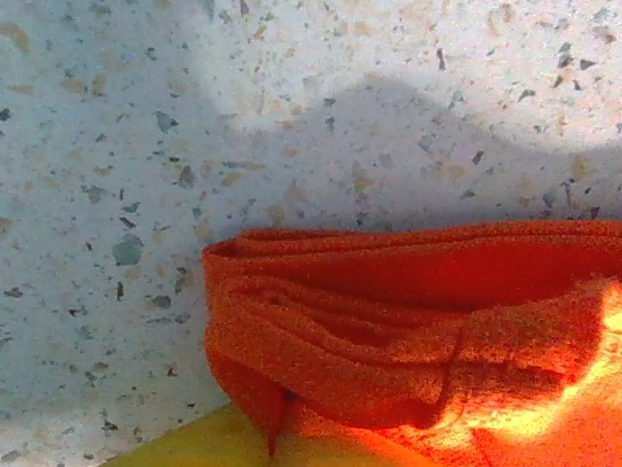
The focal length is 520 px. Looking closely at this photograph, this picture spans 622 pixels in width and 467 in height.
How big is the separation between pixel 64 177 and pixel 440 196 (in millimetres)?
59

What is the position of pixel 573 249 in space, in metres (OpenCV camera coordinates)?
(0.043, 0.003, 0.089)

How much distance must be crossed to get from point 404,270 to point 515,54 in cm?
3.8

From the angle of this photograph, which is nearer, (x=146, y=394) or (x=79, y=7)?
(x=79, y=7)

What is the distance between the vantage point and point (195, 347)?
0.09 meters

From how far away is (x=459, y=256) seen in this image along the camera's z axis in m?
0.08

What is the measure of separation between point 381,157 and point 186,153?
0.099ft

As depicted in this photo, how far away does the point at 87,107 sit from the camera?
0.07 m

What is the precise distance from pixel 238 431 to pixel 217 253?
27mm

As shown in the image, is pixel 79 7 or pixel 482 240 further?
pixel 482 240

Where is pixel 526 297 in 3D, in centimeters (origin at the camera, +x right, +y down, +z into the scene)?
(3.6, 1.1, 9.0)

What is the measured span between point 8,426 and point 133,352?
0.078ft

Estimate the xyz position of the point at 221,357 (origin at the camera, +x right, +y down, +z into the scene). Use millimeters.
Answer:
(-14, 20, 81)

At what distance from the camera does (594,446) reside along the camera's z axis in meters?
0.11

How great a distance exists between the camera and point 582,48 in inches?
3.41

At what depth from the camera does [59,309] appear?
0.250 feet

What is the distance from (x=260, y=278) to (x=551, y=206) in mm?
53

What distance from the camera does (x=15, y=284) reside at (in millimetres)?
73

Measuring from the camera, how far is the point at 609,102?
0.09 m

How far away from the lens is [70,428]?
0.08 metres
